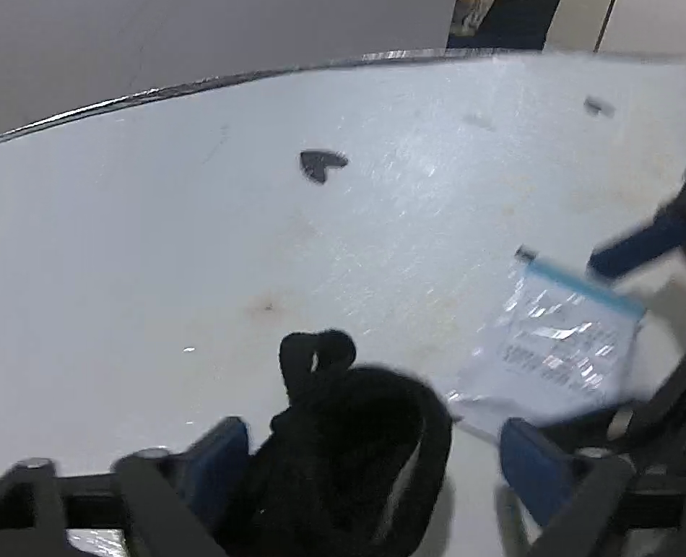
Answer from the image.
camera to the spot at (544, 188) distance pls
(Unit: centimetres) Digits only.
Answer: 29.8
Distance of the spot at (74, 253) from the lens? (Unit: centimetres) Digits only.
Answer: 22.7
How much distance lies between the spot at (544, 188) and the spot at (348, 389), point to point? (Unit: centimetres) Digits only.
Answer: 20.8
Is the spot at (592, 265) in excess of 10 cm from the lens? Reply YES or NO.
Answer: YES.
